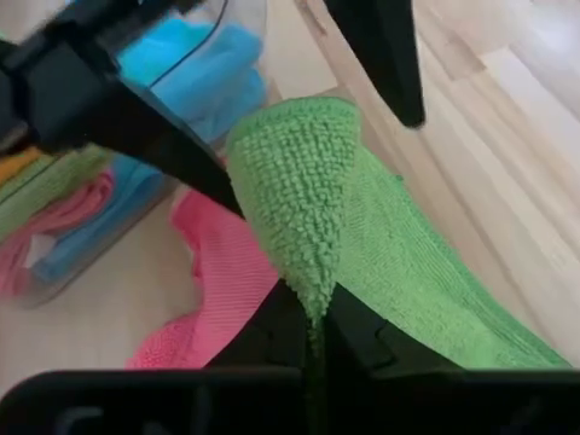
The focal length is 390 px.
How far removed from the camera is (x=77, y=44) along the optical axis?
0.111 m

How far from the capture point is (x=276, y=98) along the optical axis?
0.285m

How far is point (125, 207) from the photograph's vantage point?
0.236 m

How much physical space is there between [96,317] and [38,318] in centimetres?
3.8

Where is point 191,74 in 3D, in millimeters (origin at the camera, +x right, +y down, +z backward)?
(-57, -83, -225)

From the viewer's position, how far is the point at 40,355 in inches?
8.61

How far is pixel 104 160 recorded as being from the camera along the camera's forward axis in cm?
20.2

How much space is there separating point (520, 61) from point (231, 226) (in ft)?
0.763

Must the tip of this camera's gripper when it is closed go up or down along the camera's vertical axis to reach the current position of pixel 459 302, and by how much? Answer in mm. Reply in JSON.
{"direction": "down", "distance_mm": 23}

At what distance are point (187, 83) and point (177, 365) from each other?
0.508ft

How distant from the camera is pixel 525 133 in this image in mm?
251

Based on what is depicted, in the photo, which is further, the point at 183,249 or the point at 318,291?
the point at 183,249

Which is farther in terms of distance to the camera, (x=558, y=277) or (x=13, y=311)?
(x=13, y=311)

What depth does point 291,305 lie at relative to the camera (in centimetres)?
8.3

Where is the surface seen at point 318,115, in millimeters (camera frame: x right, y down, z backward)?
(8, -28, -109)

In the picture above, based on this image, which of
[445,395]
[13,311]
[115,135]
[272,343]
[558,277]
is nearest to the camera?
[445,395]

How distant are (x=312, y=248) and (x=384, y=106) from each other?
204 millimetres

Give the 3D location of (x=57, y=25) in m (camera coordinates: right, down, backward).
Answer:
(-0.068, -0.056, -0.110)

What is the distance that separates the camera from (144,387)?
0.034m

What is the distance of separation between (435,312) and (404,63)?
0.370 feet

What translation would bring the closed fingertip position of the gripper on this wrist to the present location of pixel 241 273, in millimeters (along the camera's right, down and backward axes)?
(-31, 10, -91)

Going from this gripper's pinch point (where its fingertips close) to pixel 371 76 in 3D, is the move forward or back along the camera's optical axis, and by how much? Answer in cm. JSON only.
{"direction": "forward", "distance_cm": 3.4}

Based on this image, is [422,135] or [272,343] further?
[422,135]

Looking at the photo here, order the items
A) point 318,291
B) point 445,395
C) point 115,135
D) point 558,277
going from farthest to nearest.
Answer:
point 558,277
point 115,135
point 318,291
point 445,395

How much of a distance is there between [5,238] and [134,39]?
12.3 cm

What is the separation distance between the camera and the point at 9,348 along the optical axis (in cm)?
22.2

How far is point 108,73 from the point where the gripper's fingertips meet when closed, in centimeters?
8.9
